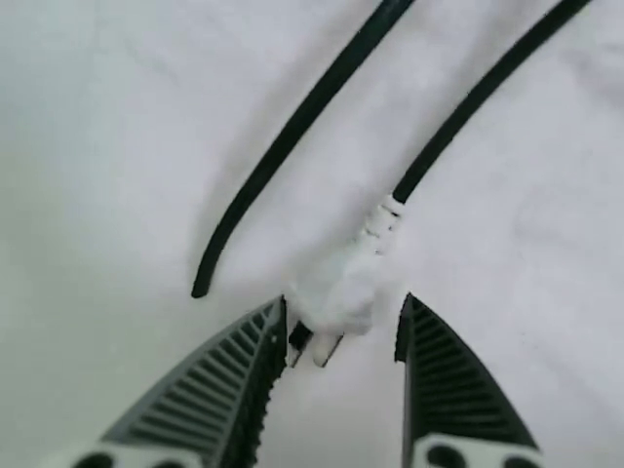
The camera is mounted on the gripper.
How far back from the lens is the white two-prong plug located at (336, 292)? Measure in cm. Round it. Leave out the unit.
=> 14
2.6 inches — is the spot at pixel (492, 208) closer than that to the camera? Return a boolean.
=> false
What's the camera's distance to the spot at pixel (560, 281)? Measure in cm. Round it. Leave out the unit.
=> 14
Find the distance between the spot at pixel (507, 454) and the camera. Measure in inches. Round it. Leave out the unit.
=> 3
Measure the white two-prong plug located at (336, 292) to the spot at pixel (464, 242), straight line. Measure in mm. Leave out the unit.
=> 43
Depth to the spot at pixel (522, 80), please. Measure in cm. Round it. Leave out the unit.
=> 12
